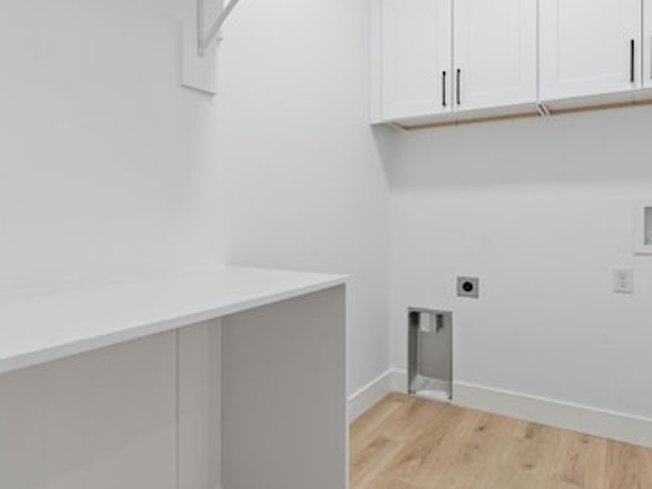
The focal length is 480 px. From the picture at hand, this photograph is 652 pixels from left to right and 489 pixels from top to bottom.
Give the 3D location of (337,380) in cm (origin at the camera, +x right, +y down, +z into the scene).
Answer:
(3, 34, 126)

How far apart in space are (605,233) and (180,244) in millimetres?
1772

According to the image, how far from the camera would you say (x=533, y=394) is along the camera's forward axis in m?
2.28

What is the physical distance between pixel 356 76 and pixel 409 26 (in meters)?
0.34

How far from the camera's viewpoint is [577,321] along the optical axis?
219cm

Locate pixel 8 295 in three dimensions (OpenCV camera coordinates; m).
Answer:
(-0.62, 0.10, 0.92)

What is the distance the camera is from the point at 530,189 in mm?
2250

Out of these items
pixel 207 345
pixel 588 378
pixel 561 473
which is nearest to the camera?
pixel 207 345

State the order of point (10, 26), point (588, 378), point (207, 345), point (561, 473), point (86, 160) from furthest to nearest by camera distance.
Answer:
point (588, 378)
point (561, 473)
point (207, 345)
point (86, 160)
point (10, 26)

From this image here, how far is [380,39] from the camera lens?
2.29m

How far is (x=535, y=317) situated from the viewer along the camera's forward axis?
2.27 meters

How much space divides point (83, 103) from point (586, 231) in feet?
6.62

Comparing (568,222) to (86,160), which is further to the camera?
(568,222)

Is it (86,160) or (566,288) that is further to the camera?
(566,288)

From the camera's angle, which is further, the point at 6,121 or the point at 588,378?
the point at 588,378

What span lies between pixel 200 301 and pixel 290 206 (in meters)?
0.89

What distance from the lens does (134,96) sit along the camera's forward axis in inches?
45.3

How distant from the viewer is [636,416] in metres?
2.09

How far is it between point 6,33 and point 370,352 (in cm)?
196

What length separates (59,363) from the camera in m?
1.01

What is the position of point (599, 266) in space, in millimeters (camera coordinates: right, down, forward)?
(1154, 85, 2141)

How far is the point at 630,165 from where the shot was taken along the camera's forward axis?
2064 mm

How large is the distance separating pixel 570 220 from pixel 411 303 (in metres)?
0.83
